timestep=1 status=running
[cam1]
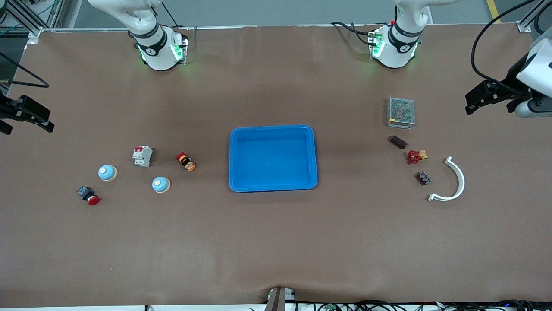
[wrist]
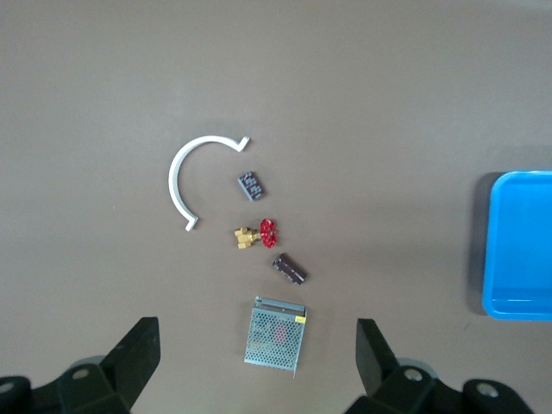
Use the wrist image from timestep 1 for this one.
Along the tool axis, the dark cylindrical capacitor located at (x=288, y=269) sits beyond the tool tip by 44.0 cm.
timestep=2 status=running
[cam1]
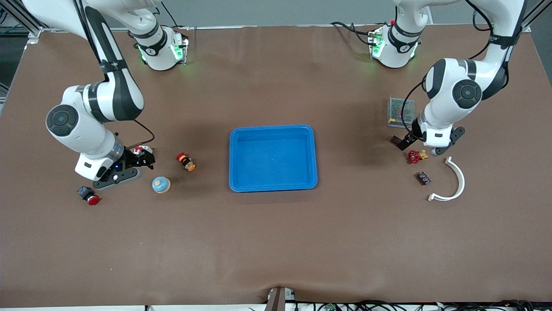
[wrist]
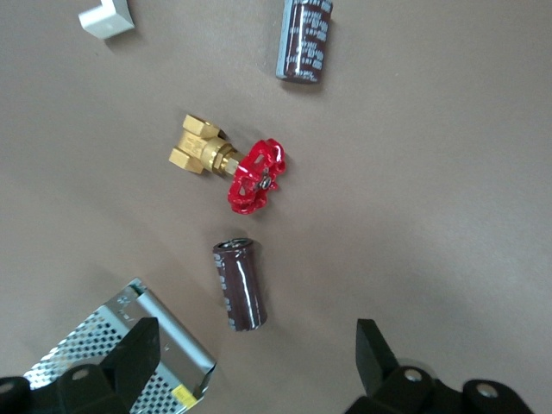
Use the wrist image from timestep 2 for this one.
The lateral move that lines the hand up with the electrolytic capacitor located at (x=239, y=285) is 1.7 cm to the left.
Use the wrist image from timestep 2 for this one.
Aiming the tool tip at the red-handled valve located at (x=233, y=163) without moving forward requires 1.9 cm to the left and 8.7 cm up.
